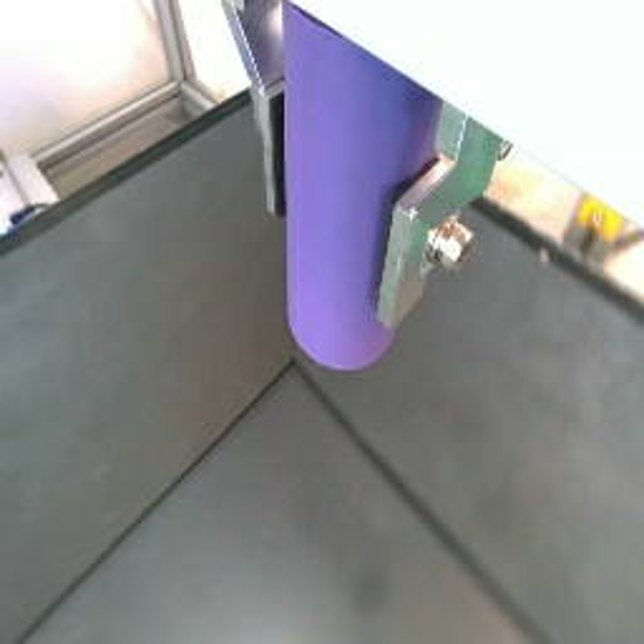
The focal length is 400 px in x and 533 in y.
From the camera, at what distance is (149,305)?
372 mm

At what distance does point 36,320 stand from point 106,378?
2.59 inches

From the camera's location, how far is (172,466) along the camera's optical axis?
386 mm

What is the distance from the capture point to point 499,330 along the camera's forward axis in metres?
0.344

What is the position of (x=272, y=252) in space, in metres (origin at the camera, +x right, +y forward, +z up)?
(-0.046, 0.439, 0.060)

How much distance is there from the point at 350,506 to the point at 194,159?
0.299 meters

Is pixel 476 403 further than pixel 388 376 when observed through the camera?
No

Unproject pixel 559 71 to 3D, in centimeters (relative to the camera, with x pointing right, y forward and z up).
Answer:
(3.9, 6.2, 3.0)

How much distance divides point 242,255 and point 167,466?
6.97 inches

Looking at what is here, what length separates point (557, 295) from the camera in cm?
32.2

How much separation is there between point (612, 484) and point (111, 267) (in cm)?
43.7

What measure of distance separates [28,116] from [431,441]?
2.603ft

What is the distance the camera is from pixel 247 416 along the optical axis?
429 millimetres

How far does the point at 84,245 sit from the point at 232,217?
0.140m

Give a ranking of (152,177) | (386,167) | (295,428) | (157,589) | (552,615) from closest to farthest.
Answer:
1. (386,167)
2. (552,615)
3. (157,589)
4. (152,177)
5. (295,428)

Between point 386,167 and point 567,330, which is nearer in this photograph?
point 386,167

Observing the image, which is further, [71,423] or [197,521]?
[197,521]

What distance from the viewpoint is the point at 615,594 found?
29.7 centimetres

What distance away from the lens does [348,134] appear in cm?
10.8

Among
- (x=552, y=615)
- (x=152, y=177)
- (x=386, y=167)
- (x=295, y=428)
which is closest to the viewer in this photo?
(x=386, y=167)

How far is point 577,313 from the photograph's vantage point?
314mm

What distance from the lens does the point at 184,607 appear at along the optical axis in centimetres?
34.1

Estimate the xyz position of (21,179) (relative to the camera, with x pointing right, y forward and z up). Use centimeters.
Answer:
(-46.2, 61.5, 17.2)
